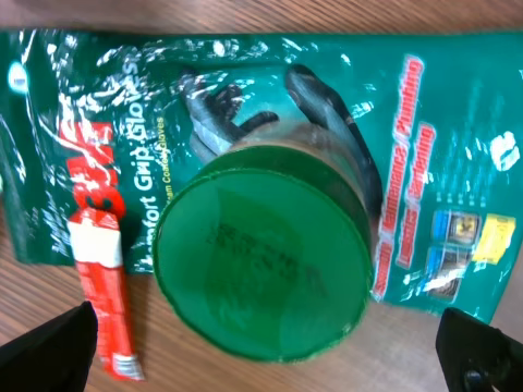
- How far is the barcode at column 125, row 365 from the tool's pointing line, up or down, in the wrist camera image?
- down by 14 cm
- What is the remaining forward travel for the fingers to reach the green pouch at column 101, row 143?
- 10 cm
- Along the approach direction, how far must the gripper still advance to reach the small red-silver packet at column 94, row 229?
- 10 cm
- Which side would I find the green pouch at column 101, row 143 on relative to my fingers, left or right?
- left
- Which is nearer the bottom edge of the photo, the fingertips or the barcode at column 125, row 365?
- the barcode at column 125, row 365
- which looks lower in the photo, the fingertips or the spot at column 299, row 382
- the spot at column 299, row 382
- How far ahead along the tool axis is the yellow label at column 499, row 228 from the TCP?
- 7 cm
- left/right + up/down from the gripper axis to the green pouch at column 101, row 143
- left by 9 cm, then up by 2 cm
